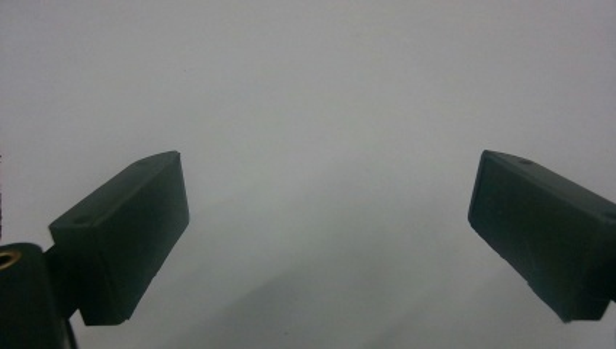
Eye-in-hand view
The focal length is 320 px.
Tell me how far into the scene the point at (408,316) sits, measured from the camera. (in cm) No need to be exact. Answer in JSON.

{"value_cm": 12}

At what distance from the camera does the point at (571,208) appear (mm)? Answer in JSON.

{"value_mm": 63}

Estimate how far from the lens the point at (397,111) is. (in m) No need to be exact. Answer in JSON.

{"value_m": 0.18}

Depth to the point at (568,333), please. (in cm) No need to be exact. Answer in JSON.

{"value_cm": 11}

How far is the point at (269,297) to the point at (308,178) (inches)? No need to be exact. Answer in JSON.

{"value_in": 2}

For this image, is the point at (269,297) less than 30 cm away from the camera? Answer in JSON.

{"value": true}

